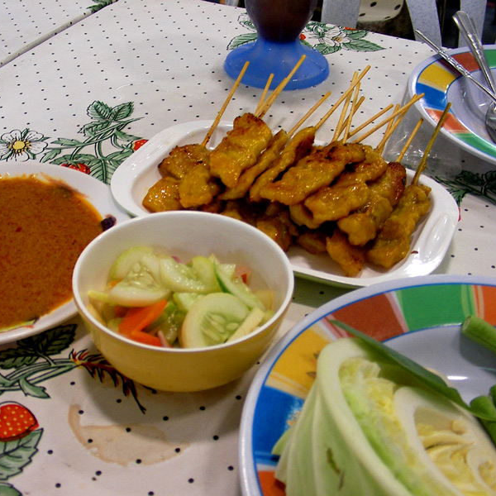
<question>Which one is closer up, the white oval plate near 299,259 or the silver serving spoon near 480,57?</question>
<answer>The white oval plate.</answer>
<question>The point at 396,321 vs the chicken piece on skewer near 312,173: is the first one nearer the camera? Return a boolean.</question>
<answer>True</answer>
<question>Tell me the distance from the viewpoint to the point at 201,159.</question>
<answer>54.8 centimeters.</answer>
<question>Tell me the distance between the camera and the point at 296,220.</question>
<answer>49.5 centimeters.</answer>
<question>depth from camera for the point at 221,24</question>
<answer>83.1 centimeters.</answer>
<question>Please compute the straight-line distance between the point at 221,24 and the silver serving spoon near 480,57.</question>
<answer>30.5 centimeters.</answer>
